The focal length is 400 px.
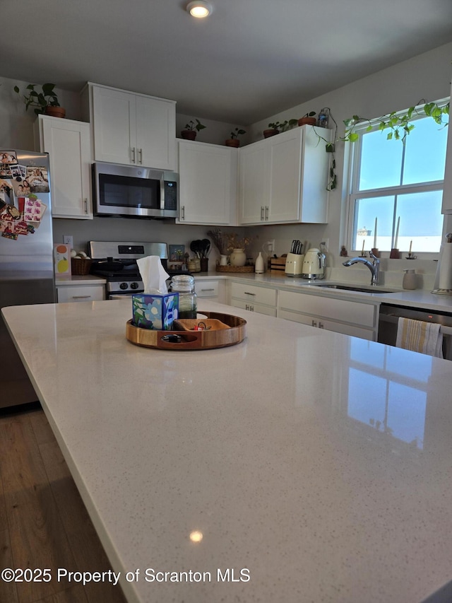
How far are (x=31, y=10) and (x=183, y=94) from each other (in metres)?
1.46

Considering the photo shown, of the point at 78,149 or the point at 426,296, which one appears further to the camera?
the point at 78,149

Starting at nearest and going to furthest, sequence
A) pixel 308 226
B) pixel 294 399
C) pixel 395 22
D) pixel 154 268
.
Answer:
pixel 294 399 < pixel 154 268 < pixel 395 22 < pixel 308 226

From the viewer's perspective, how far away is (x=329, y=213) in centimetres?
351

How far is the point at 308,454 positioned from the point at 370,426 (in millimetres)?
155

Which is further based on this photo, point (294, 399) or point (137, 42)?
point (137, 42)

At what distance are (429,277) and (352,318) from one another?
2.35ft

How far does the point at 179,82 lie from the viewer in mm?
3260

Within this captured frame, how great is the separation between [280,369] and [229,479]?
0.48 metres

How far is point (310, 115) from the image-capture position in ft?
11.5

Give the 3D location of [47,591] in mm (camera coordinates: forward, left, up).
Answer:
(1381, 623, -1011)

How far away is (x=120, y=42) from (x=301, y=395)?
2.77 meters

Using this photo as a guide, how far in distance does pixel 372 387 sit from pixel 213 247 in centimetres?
370

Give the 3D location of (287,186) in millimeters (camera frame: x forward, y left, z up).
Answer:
(3498, -540, 1018)

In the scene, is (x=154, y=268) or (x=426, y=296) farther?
(x=426, y=296)

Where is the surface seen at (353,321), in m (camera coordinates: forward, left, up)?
(2.54, -0.82, -0.13)

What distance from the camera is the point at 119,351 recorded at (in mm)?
1120

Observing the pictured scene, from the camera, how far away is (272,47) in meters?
2.68

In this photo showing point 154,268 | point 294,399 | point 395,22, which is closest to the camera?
point 294,399

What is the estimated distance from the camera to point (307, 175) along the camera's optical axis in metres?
3.36

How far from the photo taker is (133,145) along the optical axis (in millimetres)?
3461

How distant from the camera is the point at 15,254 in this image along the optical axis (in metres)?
2.63

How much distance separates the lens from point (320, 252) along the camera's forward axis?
137 inches
